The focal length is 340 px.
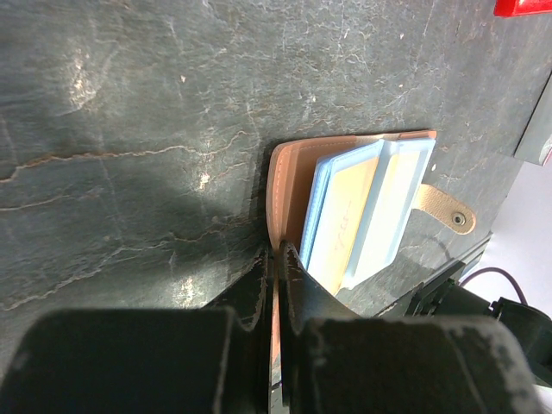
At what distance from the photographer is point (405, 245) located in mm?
302

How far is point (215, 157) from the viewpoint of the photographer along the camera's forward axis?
0.112 m

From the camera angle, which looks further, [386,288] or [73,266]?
[386,288]

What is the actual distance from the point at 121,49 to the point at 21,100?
0.079 ft

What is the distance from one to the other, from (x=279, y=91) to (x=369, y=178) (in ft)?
0.257

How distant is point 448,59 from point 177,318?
9.13 inches

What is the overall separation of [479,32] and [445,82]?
0.147ft

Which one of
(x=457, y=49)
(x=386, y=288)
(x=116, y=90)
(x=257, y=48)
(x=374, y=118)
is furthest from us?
(x=386, y=288)

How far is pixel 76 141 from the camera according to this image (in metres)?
0.080

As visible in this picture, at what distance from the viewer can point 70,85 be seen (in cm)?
7.5

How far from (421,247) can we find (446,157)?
0.338 feet

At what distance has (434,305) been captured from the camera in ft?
1.494

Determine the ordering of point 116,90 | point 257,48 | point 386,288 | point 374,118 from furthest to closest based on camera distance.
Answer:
point 386,288
point 374,118
point 257,48
point 116,90

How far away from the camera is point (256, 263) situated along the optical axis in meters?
0.117

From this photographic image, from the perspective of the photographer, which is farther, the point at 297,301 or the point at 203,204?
the point at 203,204

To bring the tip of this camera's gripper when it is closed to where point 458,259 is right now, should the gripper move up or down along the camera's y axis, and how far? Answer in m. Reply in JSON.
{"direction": "down", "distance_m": 0.061}

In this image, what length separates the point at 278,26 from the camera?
0.352 ft

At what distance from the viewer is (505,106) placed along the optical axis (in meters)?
0.350

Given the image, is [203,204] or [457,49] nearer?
[203,204]

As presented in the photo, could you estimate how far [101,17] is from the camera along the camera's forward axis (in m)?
0.074

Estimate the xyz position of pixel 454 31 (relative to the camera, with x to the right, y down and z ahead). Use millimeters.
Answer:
(101, -103, 196)

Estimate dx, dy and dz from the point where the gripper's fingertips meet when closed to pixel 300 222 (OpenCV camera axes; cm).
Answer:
(1.1, -1.3, 0.5)

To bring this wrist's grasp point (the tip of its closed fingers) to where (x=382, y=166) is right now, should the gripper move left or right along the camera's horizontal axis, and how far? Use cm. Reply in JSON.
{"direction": "right", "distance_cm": 5.6}

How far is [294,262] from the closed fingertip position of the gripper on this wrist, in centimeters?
3.2

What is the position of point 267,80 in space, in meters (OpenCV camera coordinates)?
(-0.005, -0.043, 0.114)

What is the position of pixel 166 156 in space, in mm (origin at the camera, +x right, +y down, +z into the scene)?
(-34, -15, 99)

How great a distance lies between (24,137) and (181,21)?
46 mm
